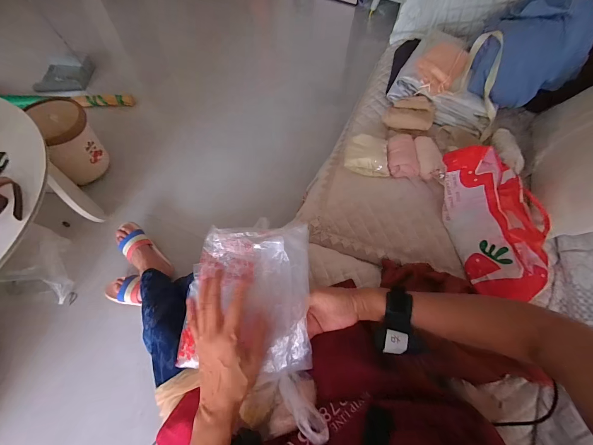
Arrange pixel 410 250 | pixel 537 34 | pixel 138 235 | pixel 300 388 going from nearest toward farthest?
1. pixel 300 388
2. pixel 410 250
3. pixel 537 34
4. pixel 138 235

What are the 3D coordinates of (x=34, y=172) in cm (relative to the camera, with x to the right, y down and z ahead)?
(-63.5, -12.2, 67.3)

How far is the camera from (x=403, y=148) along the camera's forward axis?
67.7cm

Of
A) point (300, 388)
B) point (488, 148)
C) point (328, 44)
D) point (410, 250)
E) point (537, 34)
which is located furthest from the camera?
point (328, 44)

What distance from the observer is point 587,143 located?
56.4 centimetres

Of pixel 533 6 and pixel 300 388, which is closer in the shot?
pixel 300 388

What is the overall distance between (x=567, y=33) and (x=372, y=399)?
92.6 cm

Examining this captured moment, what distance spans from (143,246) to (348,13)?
2188 millimetres

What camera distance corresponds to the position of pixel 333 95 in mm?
2466

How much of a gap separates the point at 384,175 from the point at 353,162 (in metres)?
0.081

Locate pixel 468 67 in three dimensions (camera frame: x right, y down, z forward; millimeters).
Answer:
(458, -411, 739)

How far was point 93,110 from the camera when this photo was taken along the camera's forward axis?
134.4cm

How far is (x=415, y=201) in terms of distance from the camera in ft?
2.119

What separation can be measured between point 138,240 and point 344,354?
809 millimetres

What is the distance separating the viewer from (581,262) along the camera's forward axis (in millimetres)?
591

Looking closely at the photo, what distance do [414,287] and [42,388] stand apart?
109.9 centimetres

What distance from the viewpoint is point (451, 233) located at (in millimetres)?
620

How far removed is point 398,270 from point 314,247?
7.40 inches

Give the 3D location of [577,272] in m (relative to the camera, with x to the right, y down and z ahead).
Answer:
(0.589, 0.105, 0.583)

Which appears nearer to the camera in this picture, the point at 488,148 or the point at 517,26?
the point at 488,148

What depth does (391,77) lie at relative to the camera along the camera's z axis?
83.9 cm

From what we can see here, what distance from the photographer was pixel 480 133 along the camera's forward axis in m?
0.720

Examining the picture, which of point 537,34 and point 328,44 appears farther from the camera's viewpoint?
point 328,44
